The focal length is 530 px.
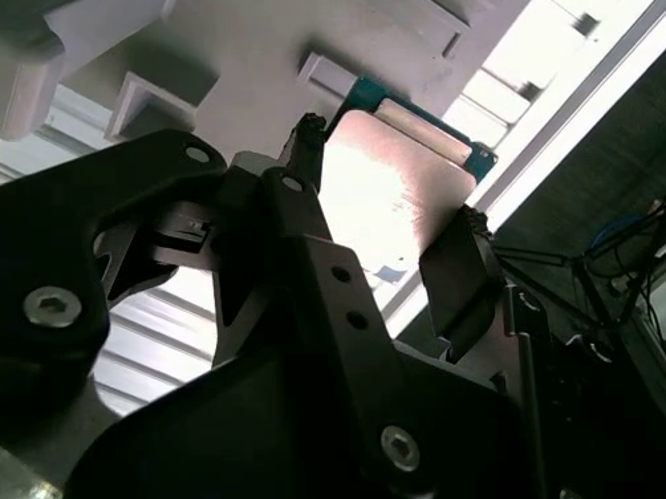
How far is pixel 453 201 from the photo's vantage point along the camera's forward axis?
5.65 inches

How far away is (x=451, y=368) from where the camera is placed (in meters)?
0.091

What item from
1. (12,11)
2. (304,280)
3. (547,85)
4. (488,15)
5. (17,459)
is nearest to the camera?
(17,459)

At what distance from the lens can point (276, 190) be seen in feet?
0.341

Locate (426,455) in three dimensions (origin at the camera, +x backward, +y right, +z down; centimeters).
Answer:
(-6.4, 1.1, 2.5)

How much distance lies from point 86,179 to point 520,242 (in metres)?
1.341

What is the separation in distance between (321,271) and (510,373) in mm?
39

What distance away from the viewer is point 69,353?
6.2 cm

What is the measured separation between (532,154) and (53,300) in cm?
27.0

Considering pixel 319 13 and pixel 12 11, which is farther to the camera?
pixel 319 13

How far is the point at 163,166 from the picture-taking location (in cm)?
9.7

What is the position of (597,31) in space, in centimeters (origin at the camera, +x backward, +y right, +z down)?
(-24.5, 12.8, -10.6)

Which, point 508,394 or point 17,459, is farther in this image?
point 508,394

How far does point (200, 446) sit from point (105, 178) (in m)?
0.049

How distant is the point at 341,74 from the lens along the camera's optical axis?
0.248 m

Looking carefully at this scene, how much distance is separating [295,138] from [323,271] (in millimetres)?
57

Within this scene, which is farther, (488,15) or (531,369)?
(488,15)

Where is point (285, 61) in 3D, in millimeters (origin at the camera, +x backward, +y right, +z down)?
(-258, -23, -93)

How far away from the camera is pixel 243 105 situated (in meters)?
0.272

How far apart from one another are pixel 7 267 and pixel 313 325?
0.132ft

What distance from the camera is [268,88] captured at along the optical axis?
0.266 meters

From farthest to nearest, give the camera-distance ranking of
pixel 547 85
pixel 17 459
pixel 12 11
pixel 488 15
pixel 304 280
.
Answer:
pixel 547 85
pixel 488 15
pixel 12 11
pixel 304 280
pixel 17 459

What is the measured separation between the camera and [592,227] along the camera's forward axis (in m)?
1.284
